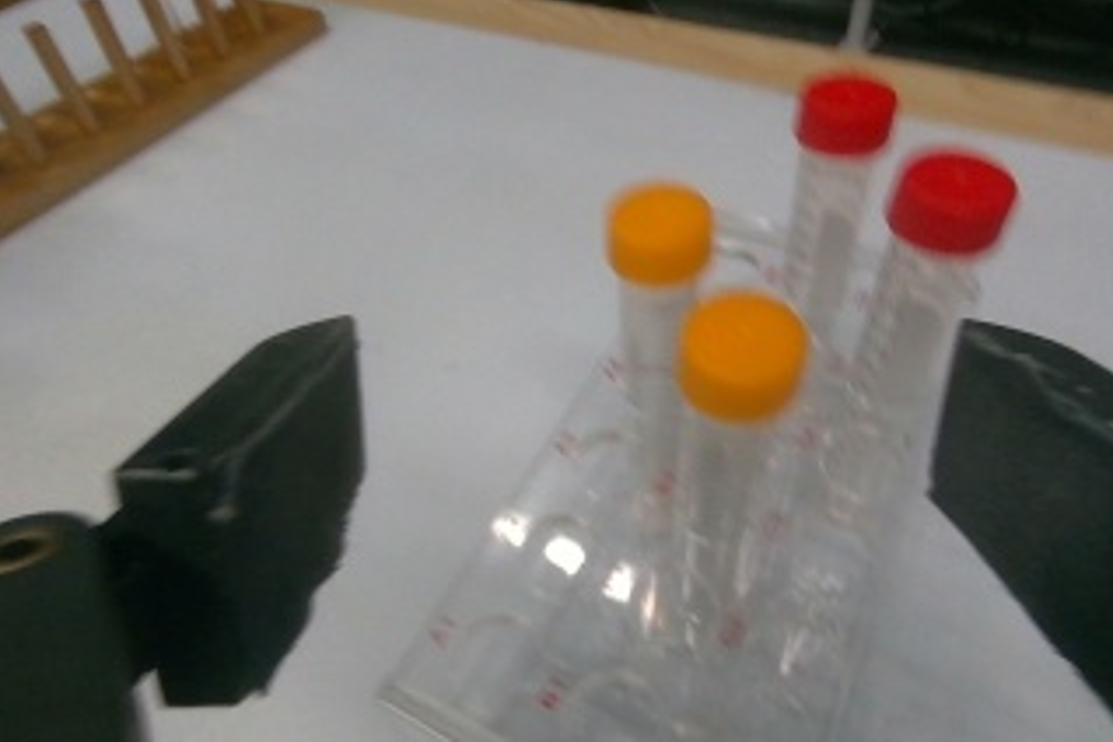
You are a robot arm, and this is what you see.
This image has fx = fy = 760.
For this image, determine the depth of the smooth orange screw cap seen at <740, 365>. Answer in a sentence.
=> The range from the camera to the smooth orange screw cap seen at <740, 365> is 11.8 centimeters.
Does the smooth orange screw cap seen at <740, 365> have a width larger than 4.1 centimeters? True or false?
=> False
